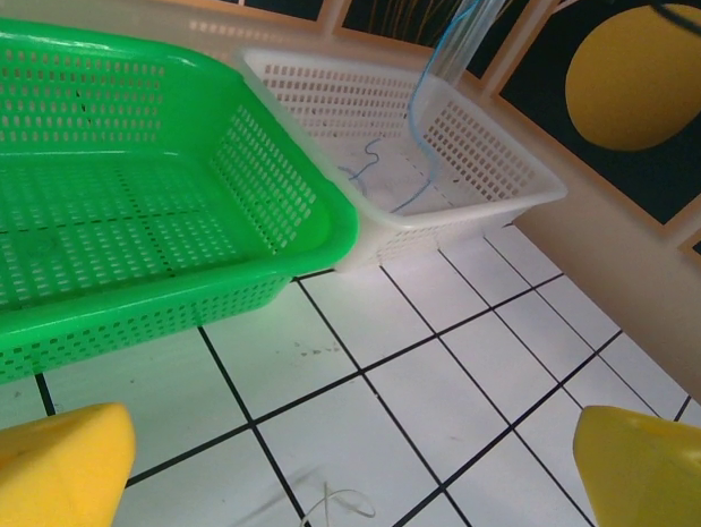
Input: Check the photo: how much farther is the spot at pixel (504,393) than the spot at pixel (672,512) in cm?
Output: 33.5cm.
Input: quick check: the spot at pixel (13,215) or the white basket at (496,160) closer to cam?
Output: The spot at pixel (13,215).
